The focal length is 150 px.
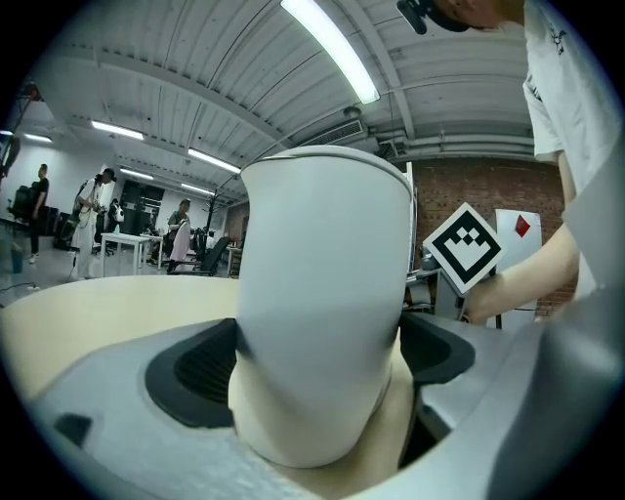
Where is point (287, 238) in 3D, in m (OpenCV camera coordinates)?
(-0.014, -0.005, 0.076)

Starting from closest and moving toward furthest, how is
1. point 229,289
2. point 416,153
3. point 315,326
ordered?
point 315,326 → point 229,289 → point 416,153

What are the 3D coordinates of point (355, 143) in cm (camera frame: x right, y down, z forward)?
(58.3, -152.1, 180.0)

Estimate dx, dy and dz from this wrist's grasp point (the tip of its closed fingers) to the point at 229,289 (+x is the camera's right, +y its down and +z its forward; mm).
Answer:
(-365, 115, 439)

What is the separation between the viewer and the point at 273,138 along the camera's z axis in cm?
206.3

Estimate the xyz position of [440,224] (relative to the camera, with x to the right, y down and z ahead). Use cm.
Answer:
(160.6, -32.1, 153.3)

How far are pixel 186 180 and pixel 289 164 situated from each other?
228.05 inches

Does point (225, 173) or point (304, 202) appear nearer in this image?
point (304, 202)

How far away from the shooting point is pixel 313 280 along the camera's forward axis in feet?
0.240

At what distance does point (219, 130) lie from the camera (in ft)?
6.523

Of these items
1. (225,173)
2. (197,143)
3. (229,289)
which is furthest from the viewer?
(225,173)

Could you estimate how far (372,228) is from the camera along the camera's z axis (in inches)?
3.00

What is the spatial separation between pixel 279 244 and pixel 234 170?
3.644 m

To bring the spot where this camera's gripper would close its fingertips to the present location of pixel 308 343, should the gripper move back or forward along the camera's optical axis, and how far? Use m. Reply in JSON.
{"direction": "back", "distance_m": 0.037}

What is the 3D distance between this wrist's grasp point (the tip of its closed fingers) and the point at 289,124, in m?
2.773

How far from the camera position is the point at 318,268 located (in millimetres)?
73

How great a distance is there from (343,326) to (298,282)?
3.5cm

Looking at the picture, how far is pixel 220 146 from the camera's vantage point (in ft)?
8.099

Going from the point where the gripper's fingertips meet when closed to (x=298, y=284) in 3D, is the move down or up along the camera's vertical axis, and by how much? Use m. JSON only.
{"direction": "up", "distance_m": 0.035}

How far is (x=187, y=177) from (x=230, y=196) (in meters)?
1.619

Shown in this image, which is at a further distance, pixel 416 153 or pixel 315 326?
pixel 416 153

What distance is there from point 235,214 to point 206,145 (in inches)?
98.89

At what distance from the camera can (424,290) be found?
0.133m

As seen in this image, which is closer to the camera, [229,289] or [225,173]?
[229,289]

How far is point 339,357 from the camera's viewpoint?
7.4 centimetres

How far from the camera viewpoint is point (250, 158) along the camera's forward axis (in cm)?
292.9
